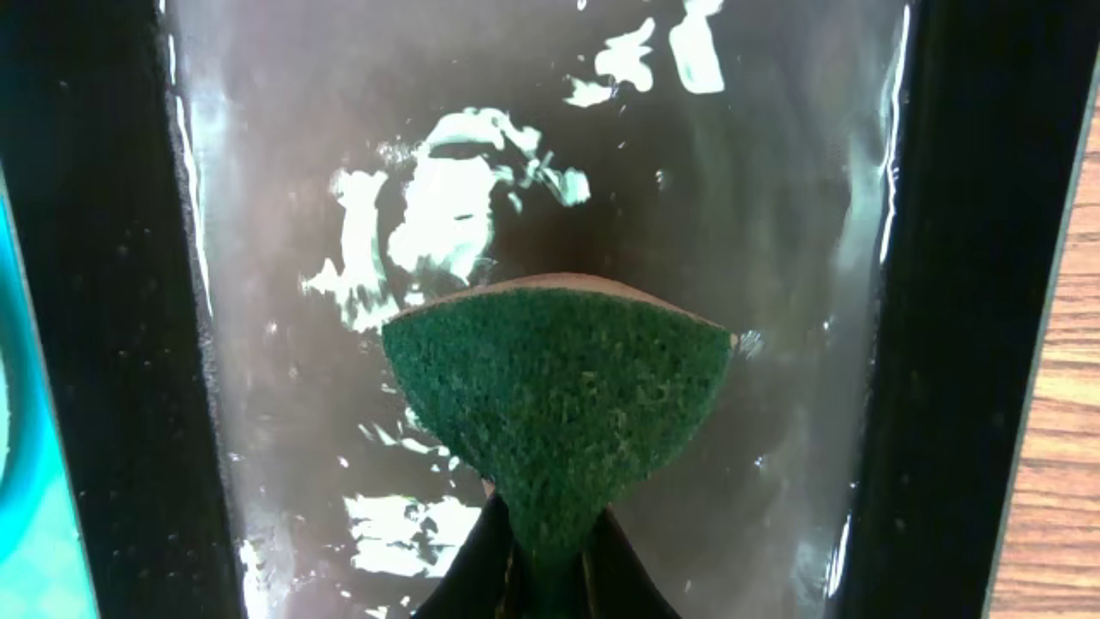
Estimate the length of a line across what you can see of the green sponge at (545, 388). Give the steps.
Physical span ≈ 3.8 cm
Edges: (460, 456), (658, 301)
Span in pixels = √((658 − 460)² + (456 − 301)²) = 251 px
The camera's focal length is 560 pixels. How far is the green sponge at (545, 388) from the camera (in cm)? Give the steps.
Depth = focal length × physical span / span in pixels = 560 × 3.8 / 251 = 8.5 cm
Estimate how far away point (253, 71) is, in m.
0.13
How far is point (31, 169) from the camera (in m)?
0.10
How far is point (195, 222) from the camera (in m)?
0.14
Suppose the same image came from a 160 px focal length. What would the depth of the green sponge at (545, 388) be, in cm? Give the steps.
Depth = focal length × physical span / span in pixels = 160 × 3.8 / 251 = 2.4 cm
